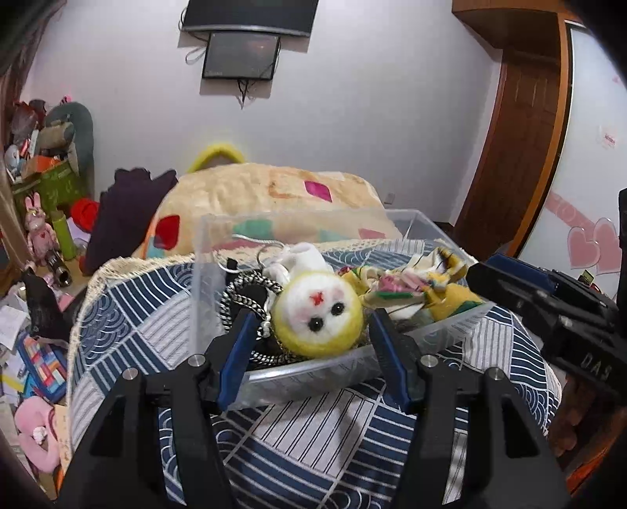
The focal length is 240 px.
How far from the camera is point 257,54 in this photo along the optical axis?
0.921 metres

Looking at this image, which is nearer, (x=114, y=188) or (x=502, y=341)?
(x=502, y=341)

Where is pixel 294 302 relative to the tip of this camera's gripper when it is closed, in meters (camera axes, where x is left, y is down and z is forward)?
(0.009, -0.011, -0.014)

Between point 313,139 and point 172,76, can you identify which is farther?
point 313,139

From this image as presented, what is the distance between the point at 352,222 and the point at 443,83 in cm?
188.9

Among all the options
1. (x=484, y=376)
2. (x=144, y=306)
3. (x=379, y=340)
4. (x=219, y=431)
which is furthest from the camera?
(x=144, y=306)

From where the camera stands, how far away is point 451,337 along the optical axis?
178 mm

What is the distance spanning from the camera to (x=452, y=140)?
1635 millimetres

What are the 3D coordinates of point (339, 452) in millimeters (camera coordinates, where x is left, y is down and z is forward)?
(-18, 142, 128)

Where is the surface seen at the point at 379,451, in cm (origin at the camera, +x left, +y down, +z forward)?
(-4.8, 14.6, 12.8)

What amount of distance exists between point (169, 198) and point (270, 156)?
0.958 metres

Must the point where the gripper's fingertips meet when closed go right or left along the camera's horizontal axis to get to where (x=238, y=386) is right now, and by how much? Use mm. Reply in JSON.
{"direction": "left", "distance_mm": 29}

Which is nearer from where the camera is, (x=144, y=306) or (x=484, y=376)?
(x=484, y=376)

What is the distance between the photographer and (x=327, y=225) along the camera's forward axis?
0.850ft

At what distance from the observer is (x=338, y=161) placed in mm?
1526

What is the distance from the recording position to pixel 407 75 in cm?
122.7

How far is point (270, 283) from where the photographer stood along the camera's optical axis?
171 millimetres

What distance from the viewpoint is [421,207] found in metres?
1.974

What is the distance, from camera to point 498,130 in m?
1.458

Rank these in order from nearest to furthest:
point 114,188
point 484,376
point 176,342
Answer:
point 484,376, point 176,342, point 114,188

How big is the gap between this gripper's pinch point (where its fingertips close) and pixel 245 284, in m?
0.070

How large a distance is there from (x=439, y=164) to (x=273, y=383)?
212.1cm

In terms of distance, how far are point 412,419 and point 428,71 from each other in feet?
6.432

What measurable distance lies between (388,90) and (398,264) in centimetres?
152.1

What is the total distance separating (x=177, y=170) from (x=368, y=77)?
4.337 feet

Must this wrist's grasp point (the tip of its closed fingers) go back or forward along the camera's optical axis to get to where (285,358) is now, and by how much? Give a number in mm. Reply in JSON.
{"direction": "forward", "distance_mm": 22}

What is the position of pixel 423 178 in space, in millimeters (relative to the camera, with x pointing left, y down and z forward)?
(-916, -626, 1794)
